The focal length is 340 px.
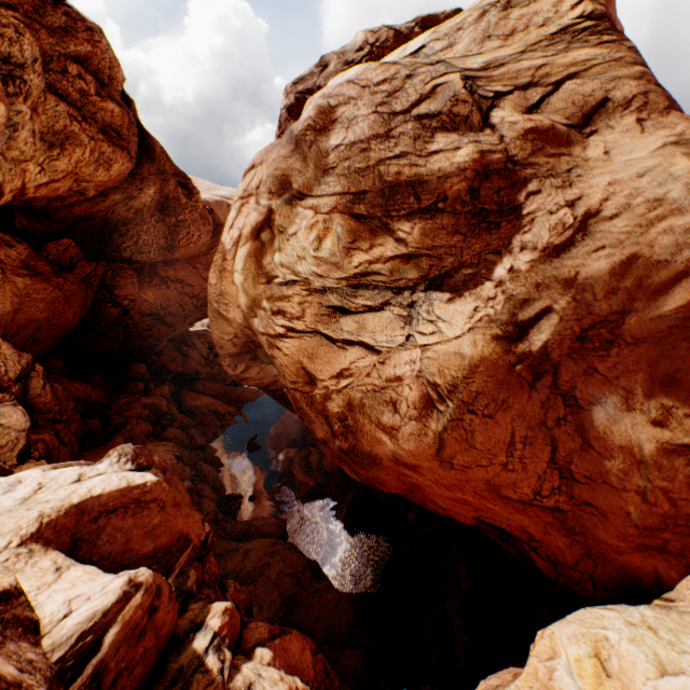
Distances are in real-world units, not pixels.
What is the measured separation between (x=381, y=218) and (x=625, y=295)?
911cm

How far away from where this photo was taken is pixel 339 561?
25766mm

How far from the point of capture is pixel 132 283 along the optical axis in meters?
31.5

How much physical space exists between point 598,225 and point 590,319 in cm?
303

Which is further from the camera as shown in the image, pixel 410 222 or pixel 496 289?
pixel 410 222

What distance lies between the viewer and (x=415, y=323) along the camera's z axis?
1299 centimetres

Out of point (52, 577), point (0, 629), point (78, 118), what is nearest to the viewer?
point (0, 629)

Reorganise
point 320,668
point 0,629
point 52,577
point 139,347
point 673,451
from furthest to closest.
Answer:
point 139,347 → point 320,668 → point 673,451 → point 52,577 → point 0,629

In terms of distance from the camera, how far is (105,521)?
8.84 meters

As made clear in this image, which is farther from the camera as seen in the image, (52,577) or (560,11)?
(560,11)

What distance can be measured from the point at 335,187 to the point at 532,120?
8.17 m

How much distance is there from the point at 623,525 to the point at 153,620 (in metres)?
13.3

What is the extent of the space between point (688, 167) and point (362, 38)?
37155mm

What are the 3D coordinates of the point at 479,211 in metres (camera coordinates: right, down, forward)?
(5.09, -5.04, 13.07)

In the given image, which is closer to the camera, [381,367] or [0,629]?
[0,629]

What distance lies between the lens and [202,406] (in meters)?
40.6

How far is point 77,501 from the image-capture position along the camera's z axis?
8375mm

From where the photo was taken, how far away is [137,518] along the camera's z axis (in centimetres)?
949

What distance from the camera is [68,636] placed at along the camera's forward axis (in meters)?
6.08

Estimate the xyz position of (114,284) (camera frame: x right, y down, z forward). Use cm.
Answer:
(-2077, -550, 3112)

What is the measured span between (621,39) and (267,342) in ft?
67.7

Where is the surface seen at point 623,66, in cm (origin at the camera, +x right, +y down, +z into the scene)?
(1143, -1143, 1415)

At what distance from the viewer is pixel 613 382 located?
10977 millimetres
